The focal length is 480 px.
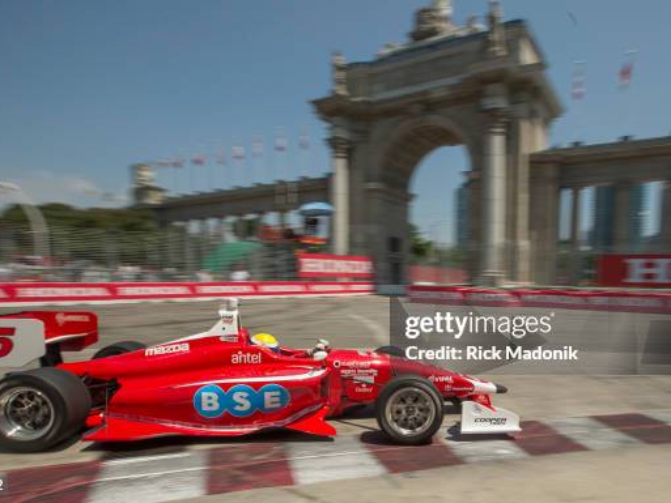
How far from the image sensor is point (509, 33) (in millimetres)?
24662

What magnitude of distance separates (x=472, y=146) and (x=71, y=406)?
24968mm

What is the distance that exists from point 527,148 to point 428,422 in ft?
76.9

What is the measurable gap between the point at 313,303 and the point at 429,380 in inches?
579

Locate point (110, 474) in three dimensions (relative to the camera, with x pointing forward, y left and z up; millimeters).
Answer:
(3629, 1739, -1729)

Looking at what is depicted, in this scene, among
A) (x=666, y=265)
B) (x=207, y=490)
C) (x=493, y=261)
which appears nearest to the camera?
(x=207, y=490)

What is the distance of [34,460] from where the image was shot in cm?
386

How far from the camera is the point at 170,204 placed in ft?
164

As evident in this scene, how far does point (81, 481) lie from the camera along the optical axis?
11.5 ft

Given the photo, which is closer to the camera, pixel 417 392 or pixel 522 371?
pixel 417 392

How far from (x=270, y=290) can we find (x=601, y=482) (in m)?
18.8

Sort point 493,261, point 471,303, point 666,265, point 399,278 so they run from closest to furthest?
1. point 666,265
2. point 471,303
3. point 493,261
4. point 399,278

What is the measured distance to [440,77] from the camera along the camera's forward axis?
87.6 ft

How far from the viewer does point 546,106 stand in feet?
89.8

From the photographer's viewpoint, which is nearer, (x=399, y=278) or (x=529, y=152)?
(x=529, y=152)

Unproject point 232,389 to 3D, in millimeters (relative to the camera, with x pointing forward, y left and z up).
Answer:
(4238, 925, -1240)

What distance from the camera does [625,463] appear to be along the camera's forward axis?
3.99 m

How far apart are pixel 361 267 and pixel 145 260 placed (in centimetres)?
1259

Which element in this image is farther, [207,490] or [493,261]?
[493,261]

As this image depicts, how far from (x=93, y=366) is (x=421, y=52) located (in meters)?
26.9

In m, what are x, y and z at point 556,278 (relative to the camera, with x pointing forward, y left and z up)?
(20.71, -9.40, -1.17)

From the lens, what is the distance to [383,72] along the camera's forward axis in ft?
94.2

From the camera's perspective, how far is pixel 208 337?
4.53 m
